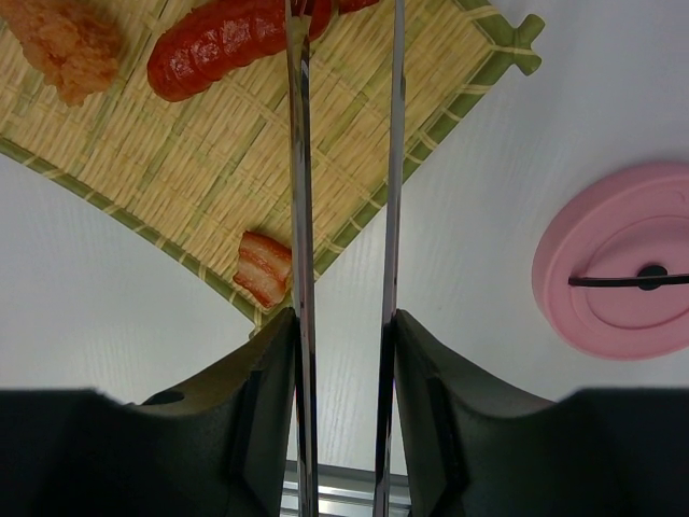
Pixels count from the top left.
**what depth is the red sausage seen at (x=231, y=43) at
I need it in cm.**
The z-distance from the camera to the red sausage seen at (x=231, y=43) is 18.5 cm.

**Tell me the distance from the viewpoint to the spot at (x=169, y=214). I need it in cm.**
As far as I can tell, the spot at (x=169, y=214) is 24.8 cm from the camera.

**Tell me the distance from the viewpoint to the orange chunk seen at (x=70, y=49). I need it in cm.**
The orange chunk seen at (x=70, y=49) lies at roughly 17.8 cm from the camera.

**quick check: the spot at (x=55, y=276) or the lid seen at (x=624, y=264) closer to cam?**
Looking at the spot at (x=55, y=276) and the lid seen at (x=624, y=264), the camera sits closer to the lid seen at (x=624, y=264).

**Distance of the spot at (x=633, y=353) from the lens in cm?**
The camera depth at the spot at (x=633, y=353) is 26.8 cm.

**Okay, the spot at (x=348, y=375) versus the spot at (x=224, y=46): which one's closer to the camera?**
Of the spot at (x=348, y=375) and the spot at (x=224, y=46), the one in front from the camera's view is the spot at (x=224, y=46).

